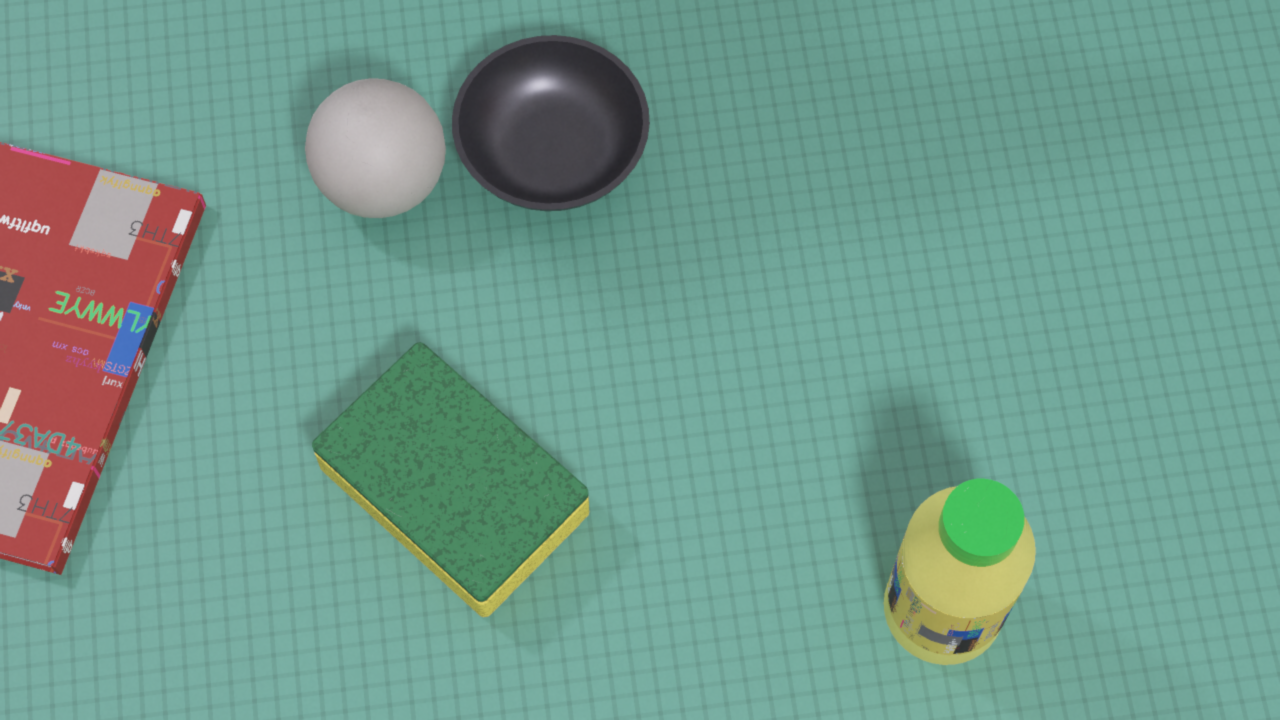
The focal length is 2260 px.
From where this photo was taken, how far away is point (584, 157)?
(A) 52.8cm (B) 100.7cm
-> B
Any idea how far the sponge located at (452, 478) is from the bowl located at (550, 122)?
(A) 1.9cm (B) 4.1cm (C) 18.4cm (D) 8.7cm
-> C
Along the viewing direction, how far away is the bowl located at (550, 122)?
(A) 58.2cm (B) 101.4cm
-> B
